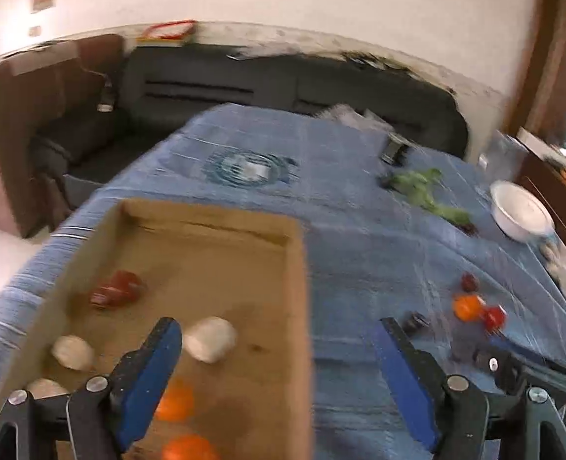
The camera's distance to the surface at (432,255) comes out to 36.3 cm.
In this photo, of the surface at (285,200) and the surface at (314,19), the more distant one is the surface at (314,19).
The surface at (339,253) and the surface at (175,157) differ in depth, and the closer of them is the surface at (339,253).
